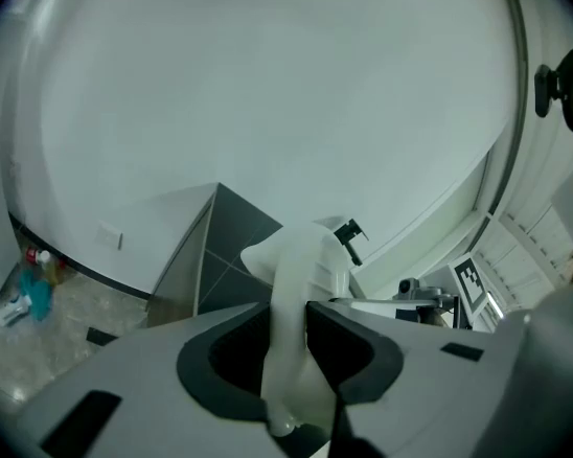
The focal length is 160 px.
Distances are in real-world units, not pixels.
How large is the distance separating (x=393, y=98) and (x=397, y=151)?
0.528ft

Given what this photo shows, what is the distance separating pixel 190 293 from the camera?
15.9cm

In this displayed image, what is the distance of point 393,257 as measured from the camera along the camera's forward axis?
1.38 meters

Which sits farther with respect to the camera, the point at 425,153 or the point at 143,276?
the point at 143,276

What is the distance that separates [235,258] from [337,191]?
355 millimetres

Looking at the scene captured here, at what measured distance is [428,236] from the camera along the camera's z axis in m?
1.35

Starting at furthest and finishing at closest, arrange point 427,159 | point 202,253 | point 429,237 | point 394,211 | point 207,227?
1. point 429,237
2. point 394,211
3. point 427,159
4. point 207,227
5. point 202,253

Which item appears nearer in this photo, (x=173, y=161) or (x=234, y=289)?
(x=234, y=289)

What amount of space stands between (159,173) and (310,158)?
35.5 centimetres

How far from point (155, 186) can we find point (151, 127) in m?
0.14

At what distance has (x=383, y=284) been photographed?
1930 millimetres

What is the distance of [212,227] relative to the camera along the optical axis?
0.23m

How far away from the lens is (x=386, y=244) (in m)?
0.75

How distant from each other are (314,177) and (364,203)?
0.23 m

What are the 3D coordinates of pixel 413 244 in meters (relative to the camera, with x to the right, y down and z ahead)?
(1.271, 0.155, 1.334)

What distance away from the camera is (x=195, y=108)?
23.2cm

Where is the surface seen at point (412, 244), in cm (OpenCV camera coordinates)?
(124.6, 15.3, 132.3)

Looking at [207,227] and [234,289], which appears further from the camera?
[207,227]

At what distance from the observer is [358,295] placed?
2.129 ft

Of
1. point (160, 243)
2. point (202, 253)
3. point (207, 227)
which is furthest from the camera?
point (160, 243)

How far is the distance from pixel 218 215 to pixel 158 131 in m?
0.22

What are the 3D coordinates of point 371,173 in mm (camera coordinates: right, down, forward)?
(261, -171, 435)

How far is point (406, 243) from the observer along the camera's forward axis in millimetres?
1255
